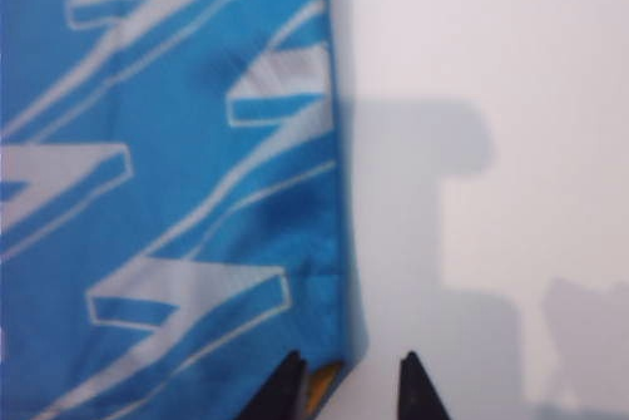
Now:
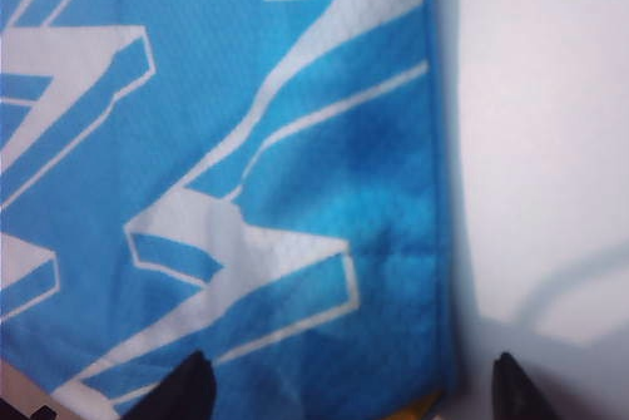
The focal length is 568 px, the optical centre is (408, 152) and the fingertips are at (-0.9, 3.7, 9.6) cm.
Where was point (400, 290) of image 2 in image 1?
[316, 297]
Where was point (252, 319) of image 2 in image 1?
[212, 329]
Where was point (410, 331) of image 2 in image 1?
[323, 321]
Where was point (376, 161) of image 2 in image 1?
[303, 217]
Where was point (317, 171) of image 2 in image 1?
[264, 226]
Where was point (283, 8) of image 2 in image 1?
[244, 130]
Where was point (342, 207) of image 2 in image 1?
[279, 247]
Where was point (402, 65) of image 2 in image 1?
[321, 162]
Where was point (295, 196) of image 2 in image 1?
[248, 241]
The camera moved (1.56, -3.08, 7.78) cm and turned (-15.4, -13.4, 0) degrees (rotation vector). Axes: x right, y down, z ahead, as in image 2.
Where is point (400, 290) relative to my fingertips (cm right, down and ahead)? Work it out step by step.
Same point in image 1: (316, 297)
Lens distortion: small
Corrected for the turn = (316, 297) rotated by (15.4, 13.4, 0) degrees = (451, 140)
Shift in y = 140 − 290 = -150 px
Pixels from centre = 140 − 152 = -12 px
Depth = (focal length × move down − pixels from centre × move ahead) ÷ shift = (568 × (-3.08) − (-12) × 7.78) ÷ (-150) = (-1749.44 − (-93.36)) ÷ (-150) = -1656.08 ÷ (-150) = 11.0 cm
Right of the camera = (x − centre x) × depth ÷ focal length = (400 − 408) × 11.0 ÷ 568 = -0.2 cm
Down from the camera = (y − centre y) × depth ÷ focal length = (290 − 152) × 11.0 ÷ 568 = 2.7 cm
From the fingertips = (right, down, depth) − fingertips = (-0.2, 2.7, 11.0) − (-0.9, 3.7, 9.6) = (0.7, -1.0, 1.4) cm
Would the fingertips close on that exact spot? no
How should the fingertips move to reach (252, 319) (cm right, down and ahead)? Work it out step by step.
Same point in image 1: (212, 329)
Lens distortion: small
Corrected for the turn = (212, 329) rotated by (15.4, 13.4, 0) degrees = (358, 166)
Shift in y = 166 − 319 = -153 px
Pixels from centre = 166 − 152 = 14 px
Depth = (focal length × move down − pixels from centre × move ahead) ÷ shift = (568 × (-3.08) − 14 × 7.78) ÷ (-153) = (-1749.44 − 108.92) ÷ (-153) = -1858.36 ÷ (-153) = 12.1 cm
Right of the camera = (x − centre x) × depth ÷ focal length = (252 − 408) × 12.1 ÷ 568 = -3.3 cm
Down from the camera = (y − centre y) × depth ÷ focal length = (319 − 152) × 12.1 ÷ 568 = 3.6 cm
From the fingertips = (right, down, depth) − fingertips = (-3.3, 3.6, 12.1) − (-0.9, 3.7, 9.6) = (-2.4, -0.1, 2.5) cm
Would the fingertips close on that exact spot? no
